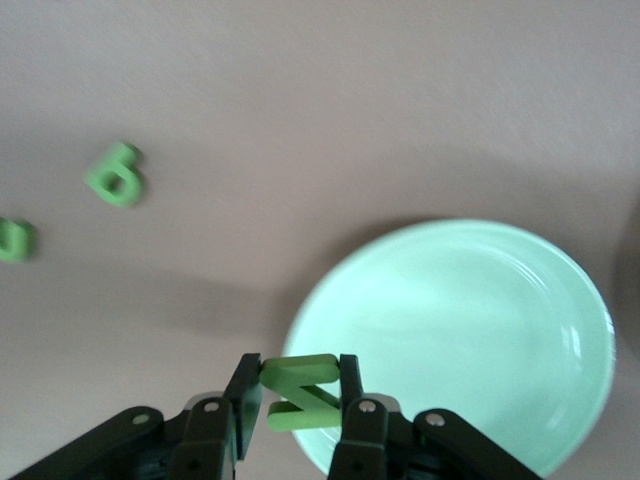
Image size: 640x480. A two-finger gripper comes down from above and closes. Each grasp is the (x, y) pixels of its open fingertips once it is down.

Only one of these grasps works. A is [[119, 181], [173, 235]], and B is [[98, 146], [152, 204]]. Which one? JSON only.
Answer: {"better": "B", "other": "finger_hits_object"}

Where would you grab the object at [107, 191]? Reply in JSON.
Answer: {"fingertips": [[93, 147], [157, 204]]}

